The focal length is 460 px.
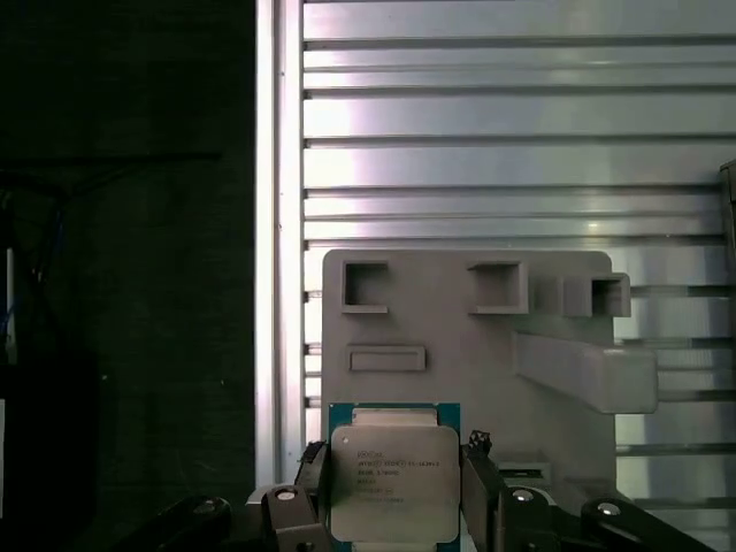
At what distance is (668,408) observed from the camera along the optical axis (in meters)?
0.34

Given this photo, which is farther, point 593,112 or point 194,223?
point 194,223

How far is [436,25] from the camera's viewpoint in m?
0.36

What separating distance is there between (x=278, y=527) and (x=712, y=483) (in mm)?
382

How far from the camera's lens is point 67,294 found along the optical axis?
119.7 cm

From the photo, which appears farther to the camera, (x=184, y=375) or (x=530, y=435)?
(x=184, y=375)

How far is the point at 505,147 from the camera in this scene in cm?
35.3

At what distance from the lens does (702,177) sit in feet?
1.15

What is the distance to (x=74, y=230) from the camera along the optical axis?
3.957ft

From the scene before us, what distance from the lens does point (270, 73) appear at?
35.7 centimetres

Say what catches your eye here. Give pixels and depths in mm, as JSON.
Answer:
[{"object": "cpu", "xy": [390, 478], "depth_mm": 151}, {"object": "ribbed metal worktop", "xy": [516, 115], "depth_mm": 354}, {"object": "grey fixture tray", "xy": [460, 332], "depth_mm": 339}]

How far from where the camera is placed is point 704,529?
13.28 inches

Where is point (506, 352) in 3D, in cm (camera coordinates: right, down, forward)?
(10.4, 5.2, 33.8)

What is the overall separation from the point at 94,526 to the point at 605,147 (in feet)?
4.62

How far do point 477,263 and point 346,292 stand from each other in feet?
0.30

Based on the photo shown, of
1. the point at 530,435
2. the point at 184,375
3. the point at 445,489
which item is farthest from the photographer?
the point at 184,375

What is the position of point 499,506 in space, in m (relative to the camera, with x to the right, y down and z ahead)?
(0.032, 0.054, 0.109)

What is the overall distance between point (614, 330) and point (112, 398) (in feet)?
4.01
